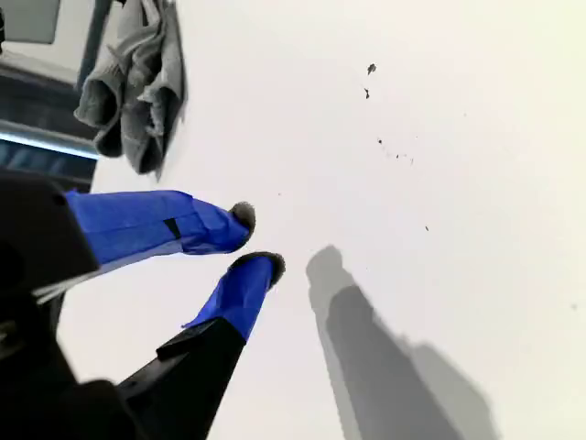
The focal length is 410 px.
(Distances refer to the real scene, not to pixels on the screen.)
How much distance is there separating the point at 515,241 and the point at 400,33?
0.08 m

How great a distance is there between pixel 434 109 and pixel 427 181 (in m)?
0.02

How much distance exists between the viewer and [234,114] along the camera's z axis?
0.25 m

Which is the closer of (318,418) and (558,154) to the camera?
(558,154)

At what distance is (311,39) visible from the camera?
0.19 metres

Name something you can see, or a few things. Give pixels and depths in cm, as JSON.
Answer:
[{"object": "towel", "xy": [133, 82], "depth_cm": 42.7}]

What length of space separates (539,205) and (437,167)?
3.1cm

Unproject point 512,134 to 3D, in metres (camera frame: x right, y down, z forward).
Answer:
(0.052, -0.021, 0.101)

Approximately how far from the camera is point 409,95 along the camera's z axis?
0.13 metres

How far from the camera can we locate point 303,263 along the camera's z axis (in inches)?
6.46

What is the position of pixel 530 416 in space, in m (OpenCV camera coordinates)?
(0.050, 0.042, 0.088)

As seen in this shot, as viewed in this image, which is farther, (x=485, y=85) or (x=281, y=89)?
(x=281, y=89)

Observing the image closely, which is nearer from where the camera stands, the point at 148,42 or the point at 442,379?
the point at 442,379

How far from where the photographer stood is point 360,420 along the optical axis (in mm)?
126

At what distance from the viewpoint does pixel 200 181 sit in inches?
10.95

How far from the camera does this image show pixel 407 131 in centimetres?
12.9

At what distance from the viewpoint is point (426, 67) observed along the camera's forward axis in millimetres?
127

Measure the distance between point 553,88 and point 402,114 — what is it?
45 mm
